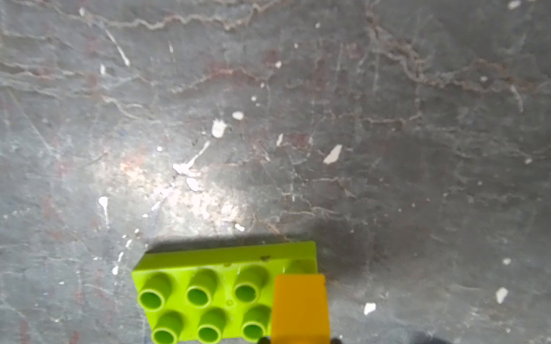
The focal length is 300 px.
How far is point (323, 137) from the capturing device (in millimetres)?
93

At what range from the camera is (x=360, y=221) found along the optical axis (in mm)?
101

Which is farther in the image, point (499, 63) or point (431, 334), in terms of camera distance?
point (431, 334)

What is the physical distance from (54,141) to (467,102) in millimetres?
129

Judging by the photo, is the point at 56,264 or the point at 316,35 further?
the point at 56,264

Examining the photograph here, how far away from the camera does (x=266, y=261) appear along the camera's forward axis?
0.327 ft

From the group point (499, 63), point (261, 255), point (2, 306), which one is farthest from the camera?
point (2, 306)

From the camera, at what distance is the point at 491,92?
0.269ft

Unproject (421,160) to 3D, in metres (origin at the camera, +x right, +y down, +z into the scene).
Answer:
(0.047, -0.004, 0.091)

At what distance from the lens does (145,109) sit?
3.77 inches

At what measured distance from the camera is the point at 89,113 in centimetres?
9.8

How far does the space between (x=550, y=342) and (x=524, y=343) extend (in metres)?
0.01

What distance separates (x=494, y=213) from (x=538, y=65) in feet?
0.15

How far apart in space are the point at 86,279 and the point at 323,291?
0.308ft

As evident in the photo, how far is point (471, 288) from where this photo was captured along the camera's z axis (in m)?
0.11

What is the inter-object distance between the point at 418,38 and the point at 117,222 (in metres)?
0.11

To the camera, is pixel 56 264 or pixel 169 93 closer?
pixel 169 93

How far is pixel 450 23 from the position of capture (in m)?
0.08

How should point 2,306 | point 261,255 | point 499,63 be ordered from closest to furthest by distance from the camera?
point 499,63, point 261,255, point 2,306

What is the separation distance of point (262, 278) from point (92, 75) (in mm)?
78

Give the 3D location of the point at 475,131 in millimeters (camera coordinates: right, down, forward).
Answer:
(62, -12, 86)

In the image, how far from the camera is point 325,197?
9.9cm

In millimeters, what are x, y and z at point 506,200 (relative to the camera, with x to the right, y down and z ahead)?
(78, 9, 92)
